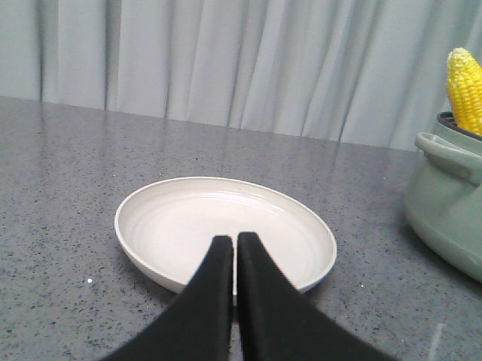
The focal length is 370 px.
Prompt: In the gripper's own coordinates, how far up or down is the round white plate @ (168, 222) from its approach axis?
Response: down by 11.5 centimeters

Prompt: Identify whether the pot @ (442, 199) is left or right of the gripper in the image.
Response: right

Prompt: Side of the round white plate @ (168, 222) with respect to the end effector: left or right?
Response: left

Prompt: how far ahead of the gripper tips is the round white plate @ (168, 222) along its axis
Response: ~21.8 centimeters

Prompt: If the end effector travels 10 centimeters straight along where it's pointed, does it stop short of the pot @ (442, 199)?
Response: yep

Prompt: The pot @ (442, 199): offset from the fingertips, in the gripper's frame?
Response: right by 20.6 centimeters, then down by 9.3 centimeters, then forward by 22.0 centimeters

